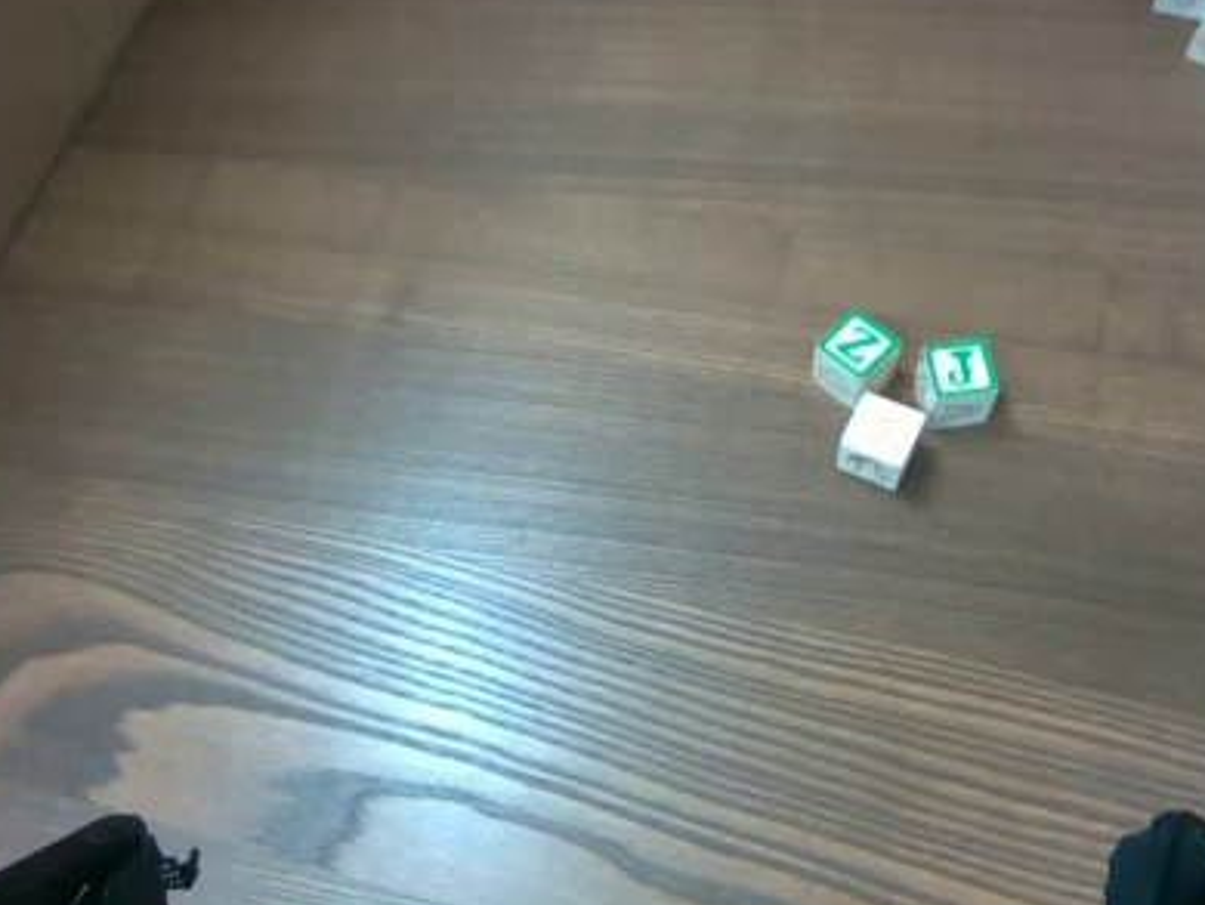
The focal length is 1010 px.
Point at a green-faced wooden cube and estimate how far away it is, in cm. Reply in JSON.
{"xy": [956, 384], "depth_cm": 46.1}
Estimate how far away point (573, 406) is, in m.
0.51
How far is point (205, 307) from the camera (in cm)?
56.6
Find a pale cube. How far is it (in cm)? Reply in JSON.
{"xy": [882, 433], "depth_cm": 45.4}
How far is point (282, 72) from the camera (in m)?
0.64
